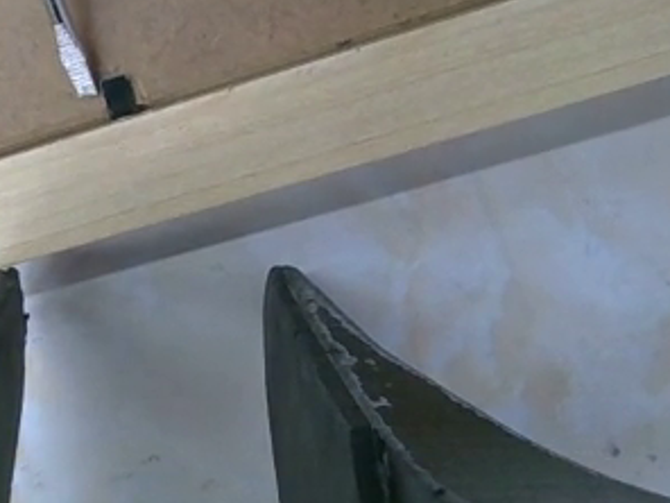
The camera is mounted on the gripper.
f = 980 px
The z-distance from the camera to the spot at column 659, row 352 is 0.16 m.
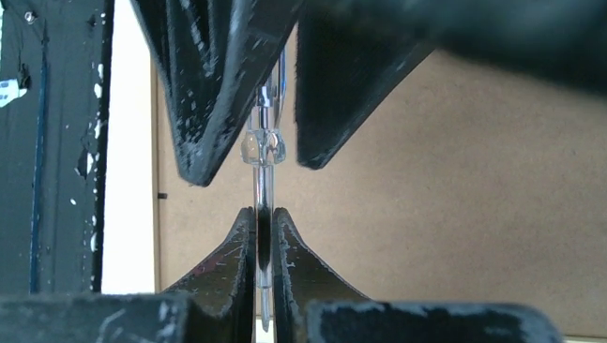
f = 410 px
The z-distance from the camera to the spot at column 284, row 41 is 0.09 m.
